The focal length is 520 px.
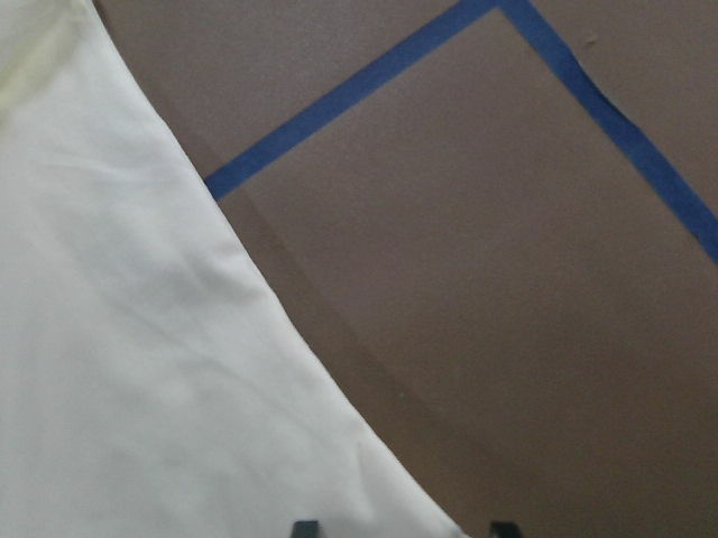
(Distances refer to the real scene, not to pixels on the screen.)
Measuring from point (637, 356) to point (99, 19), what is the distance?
243 millimetres

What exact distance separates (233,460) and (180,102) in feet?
0.446

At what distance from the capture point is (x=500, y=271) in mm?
178

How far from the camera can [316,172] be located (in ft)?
0.629

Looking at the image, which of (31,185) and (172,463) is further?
(31,185)

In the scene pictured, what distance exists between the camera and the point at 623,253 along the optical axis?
0.569ft

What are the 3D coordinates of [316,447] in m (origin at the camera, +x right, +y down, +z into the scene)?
(-0.015, 0.060, 0.173)

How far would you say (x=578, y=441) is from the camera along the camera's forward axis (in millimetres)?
166

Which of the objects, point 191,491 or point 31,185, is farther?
point 31,185

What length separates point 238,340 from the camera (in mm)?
183

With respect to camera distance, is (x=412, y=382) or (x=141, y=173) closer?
(x=412, y=382)

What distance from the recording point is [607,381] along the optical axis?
0.550 feet

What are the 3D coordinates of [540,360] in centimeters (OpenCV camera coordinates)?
(5.9, 3.1, 17.1)

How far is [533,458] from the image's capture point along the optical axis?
167 mm

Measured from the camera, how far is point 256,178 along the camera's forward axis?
0.638 ft

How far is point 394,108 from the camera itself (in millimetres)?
192

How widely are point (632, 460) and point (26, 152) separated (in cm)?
24.8

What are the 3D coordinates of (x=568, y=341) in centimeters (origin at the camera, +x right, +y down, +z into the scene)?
(6.9, 2.4, 17.1)

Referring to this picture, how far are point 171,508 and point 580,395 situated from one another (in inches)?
5.49

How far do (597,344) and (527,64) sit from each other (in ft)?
0.335

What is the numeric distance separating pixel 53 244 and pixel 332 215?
0.106m
